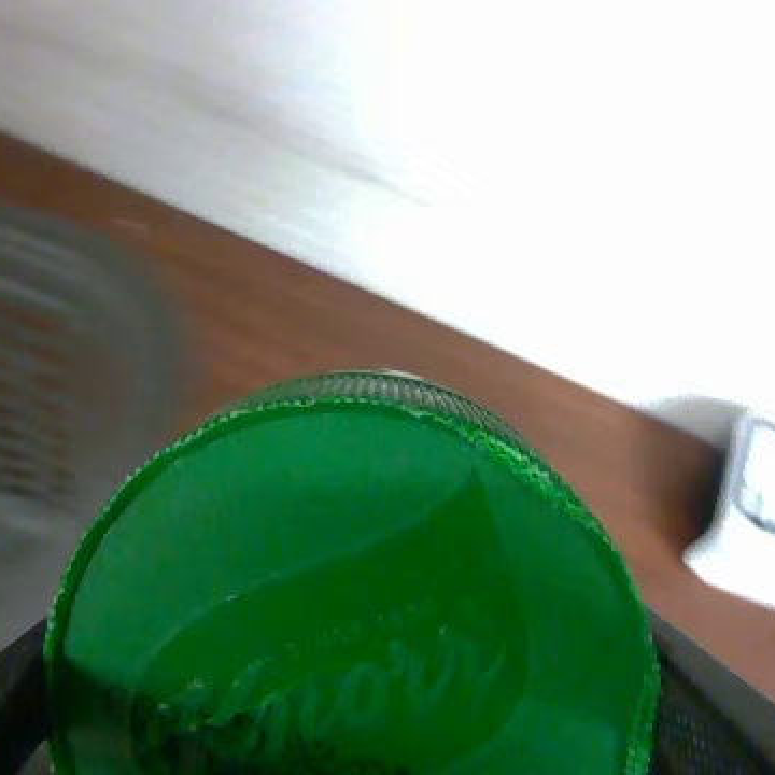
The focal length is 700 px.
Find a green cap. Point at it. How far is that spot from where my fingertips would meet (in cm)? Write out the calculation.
Where the fingertips would meet: at (346, 636), depth ≈ 9.5 cm
Green cap: at (347, 606), depth ≈ 7.3 cm
Forward = object depth - fingertip depth = 7.3 - 9.5 = -2.2 cm
Right of the fingertips ≈ 0.0 cm
Down from the fingertips ≈ -1.1 cm
Total distance = √(forward² + right² + down²) = √((-2.2)² + 0.0² + (-1.1)²) = 2.5 cm
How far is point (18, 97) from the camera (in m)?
0.640
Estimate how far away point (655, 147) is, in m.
0.464
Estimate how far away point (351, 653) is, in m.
0.073
